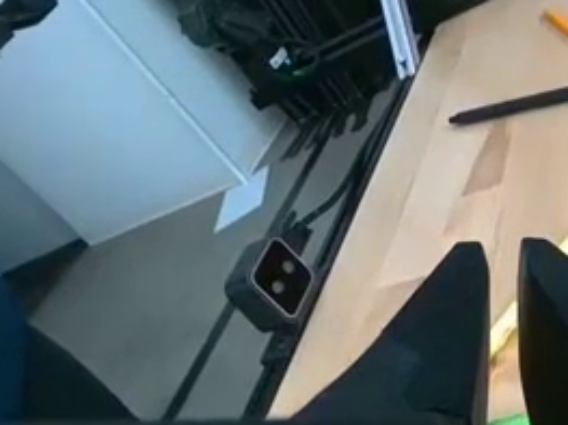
Is pixel (139,126) out past 800 cm from the camera?
A) Yes
B) No
B) No
Say the depth of pixel (145,234).
A) 397 cm
B) 676 cm
C) 1151 cm
A) 397 cm
distance from camera to pixel (178,344)?
A) 139 cm
B) 197 cm
C) 279 cm
D) 98 cm
C) 279 cm
In three-dimensional space, how far apart are pixel (160,162) and pixel (441,389)?
A) 1088 cm
B) 211 cm
C) 364 cm
D) 630 cm
C) 364 cm
